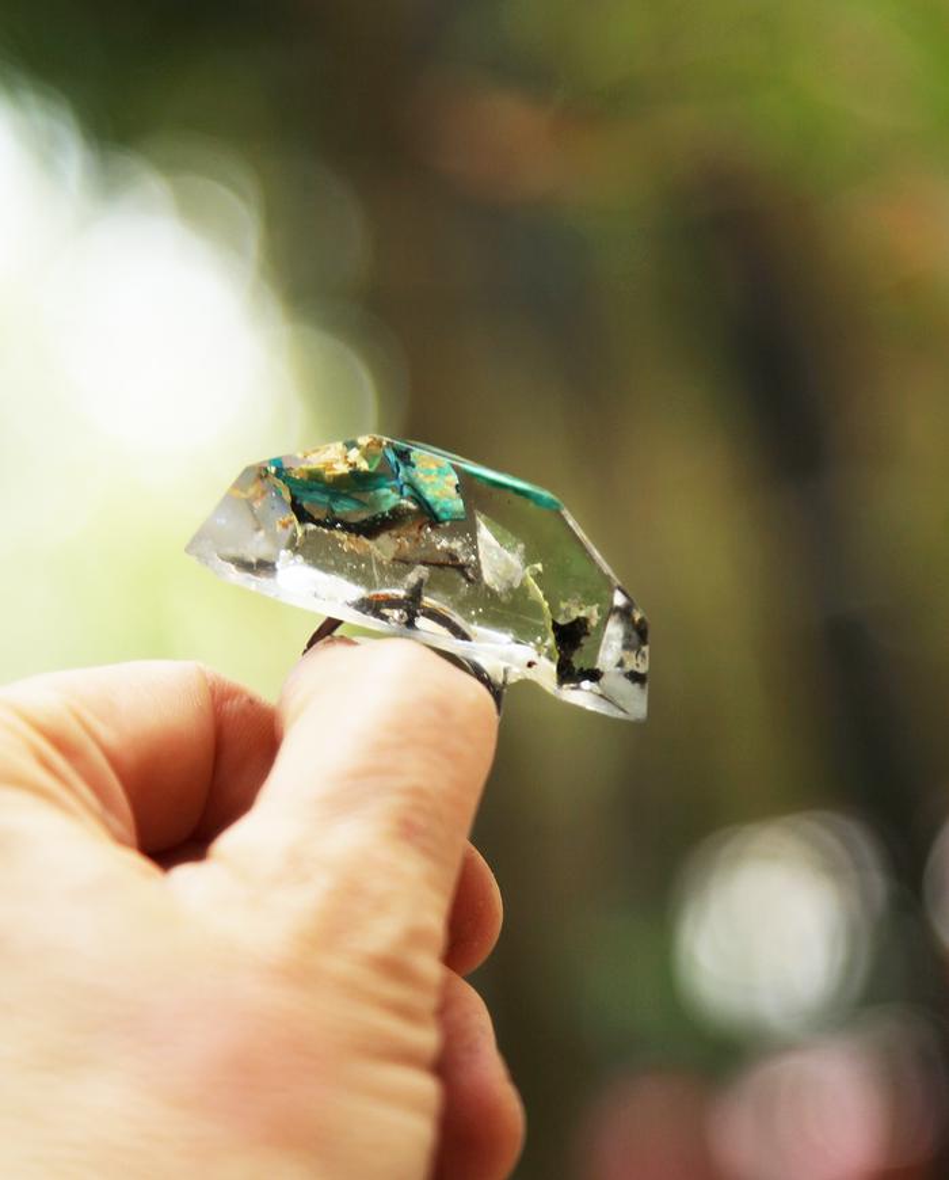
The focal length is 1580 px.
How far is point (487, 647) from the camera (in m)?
0.138
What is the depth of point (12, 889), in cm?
10.9
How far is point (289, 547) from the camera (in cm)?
13.9
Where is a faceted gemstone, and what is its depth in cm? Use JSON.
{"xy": [437, 564], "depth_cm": 14.0}
